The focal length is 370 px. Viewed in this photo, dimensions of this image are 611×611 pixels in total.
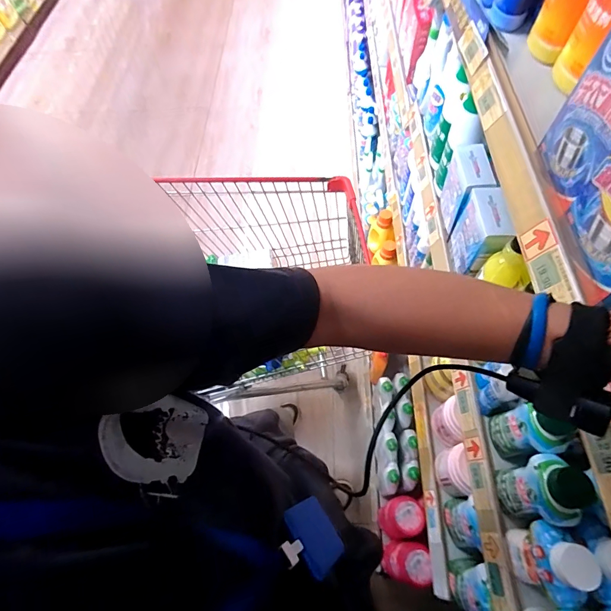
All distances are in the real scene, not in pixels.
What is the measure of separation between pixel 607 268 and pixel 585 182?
9.5 centimetres

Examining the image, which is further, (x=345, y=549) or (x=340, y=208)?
(x=340, y=208)

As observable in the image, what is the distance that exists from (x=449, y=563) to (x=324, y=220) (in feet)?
2.851

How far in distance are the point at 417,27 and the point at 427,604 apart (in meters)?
1.731

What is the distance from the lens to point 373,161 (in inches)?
63.66

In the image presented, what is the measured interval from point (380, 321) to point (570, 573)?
402 mm

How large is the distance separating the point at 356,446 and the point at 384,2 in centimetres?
170.7

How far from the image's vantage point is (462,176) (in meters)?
0.698

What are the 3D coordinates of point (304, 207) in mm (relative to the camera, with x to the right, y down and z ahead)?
(-2, -266, 1016)

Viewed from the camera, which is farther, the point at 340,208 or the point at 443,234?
the point at 340,208

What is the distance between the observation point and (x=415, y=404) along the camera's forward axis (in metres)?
0.990

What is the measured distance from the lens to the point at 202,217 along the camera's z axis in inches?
40.44

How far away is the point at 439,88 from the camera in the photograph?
85.6 centimetres

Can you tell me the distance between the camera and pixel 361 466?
1336 mm

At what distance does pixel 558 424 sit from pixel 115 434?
514 mm

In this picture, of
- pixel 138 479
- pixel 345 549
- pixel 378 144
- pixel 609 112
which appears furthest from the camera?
pixel 378 144

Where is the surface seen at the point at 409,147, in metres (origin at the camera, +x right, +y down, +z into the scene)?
(0.342, -0.520, 1.229)

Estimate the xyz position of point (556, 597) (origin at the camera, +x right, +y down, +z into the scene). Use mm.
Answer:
(293, 341, 437)

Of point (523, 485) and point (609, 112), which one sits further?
point (523, 485)

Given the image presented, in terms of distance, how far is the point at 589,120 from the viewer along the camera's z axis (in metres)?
0.371

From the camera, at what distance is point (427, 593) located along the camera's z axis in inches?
46.19

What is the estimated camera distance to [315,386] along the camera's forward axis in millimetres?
1294

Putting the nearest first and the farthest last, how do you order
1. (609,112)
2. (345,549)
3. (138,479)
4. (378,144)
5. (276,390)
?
(138,479) < (609,112) < (345,549) < (276,390) < (378,144)
